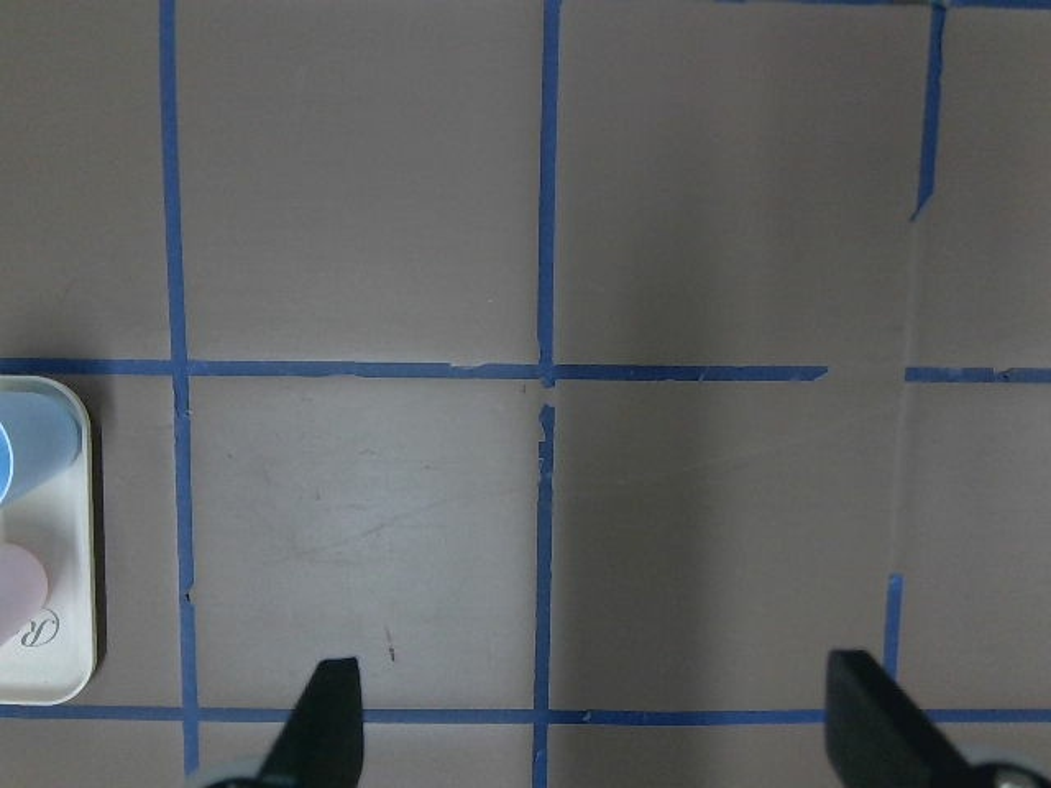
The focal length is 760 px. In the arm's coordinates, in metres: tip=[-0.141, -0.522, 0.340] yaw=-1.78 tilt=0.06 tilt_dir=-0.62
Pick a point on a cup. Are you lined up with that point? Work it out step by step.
Cup: pixel (38, 427)
Spot straight below the gripper: (541, 452)
Gap right in the image ~ -0.303 m
Gap up in the image ~ 0.030 m
Image right, in the arm's axes = (cos(yaw), sin(yaw)) = (cos(-1.78), sin(-1.78)) = (-0.208, -0.978)
Image up, in the arm's axes = (-sin(yaw), cos(yaw)) = (0.978, -0.208)
Move = gap right * image right + gap up * image up = -0.303 * (-0.208, -0.978) + 0.030 * (0.978, -0.208) = (0.092, 0.290) m
New position = tip + move = (-0.141, -0.522) + (0.092, 0.290) = (-0.049, -0.232) m
Distance to move = sqrt(0.092**2 + 0.290**2) = 0.304 m
Lined up (within 0.02 m)? 0.304 >= 0.02, so no
